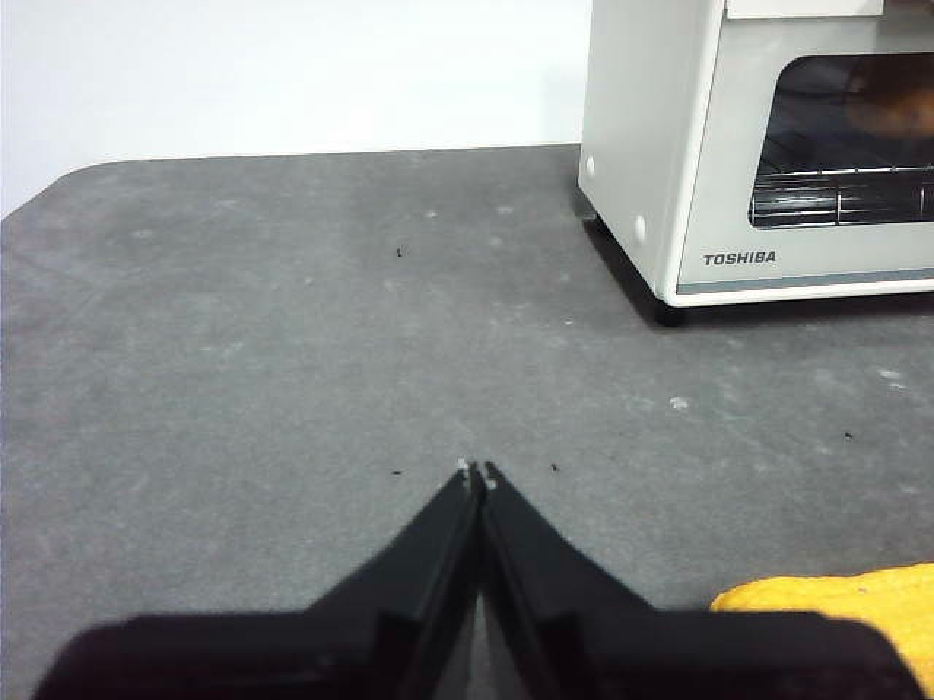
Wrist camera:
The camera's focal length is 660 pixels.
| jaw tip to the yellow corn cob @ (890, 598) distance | 16 centimeters |
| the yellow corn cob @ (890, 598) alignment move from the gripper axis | right by 13 centimeters, then down by 7 centimeters |
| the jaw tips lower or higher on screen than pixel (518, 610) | higher |
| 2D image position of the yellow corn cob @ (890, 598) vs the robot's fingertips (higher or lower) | lower |
